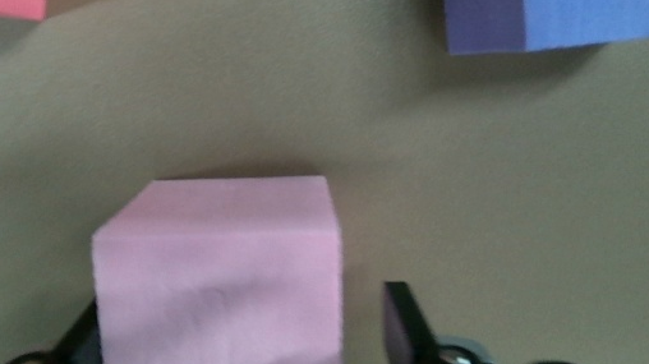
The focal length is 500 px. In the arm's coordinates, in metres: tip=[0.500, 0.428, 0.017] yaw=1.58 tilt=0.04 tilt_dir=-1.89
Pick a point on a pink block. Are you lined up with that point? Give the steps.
Pink block: pixel (219, 271)
Going straight down, the gripper lands at: (256, 296)
Gap right in the image ~ -0.005 m
Gap up in the image ~ 0.027 m
Image right, in the arm's axes = (cos(yaw), sin(yaw)) = (cos(1.58), sin(1.58)) = (-0.009, 1.000)
Image up, in the arm's axes = (-sin(yaw), cos(yaw)) = (-1.000, -0.009)
Move = gap right * image right + gap up * image up = -0.005 * (-0.009, 1.000) + 0.027 * (-1.000, -0.009) = (-0.027, -0.005) m
Target = tip + move = (0.500, 0.428) + (-0.027, -0.005) = (0.473, 0.423) m
Distance to move = sqrt((-0.027)**2 + (-0.005)**2) = 0.027 m
Lined up (within 0.02 m)? 0.027 >= 0.02, so no
